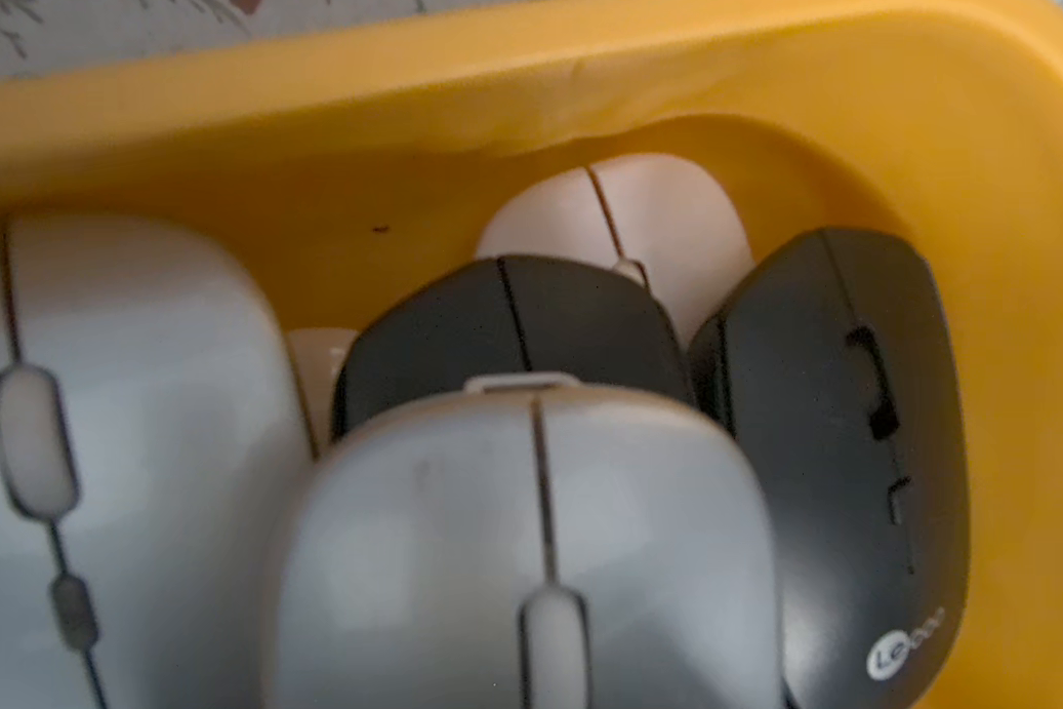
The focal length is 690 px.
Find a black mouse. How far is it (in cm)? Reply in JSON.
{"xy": [826, 382], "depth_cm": 10.6}
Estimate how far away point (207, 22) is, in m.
0.113
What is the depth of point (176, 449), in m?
0.075
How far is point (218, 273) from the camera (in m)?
0.079
